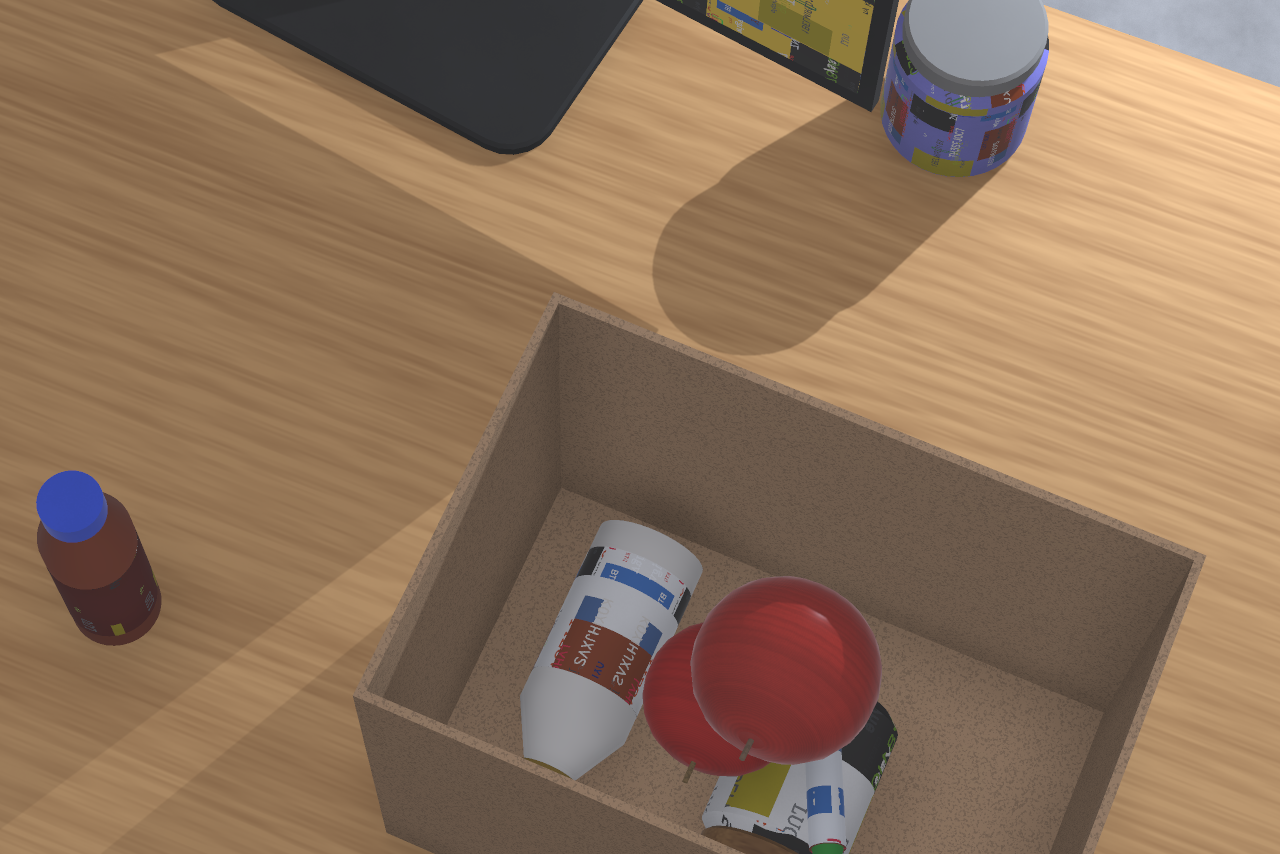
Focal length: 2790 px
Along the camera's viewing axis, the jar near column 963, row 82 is 1.40 m out.
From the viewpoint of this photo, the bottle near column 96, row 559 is 1.28 m away.
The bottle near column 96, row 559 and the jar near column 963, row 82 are 0.49 m apart.
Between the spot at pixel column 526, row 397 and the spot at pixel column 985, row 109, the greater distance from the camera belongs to the spot at pixel column 985, row 109.
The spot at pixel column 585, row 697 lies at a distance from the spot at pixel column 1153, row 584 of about 0.27 m.
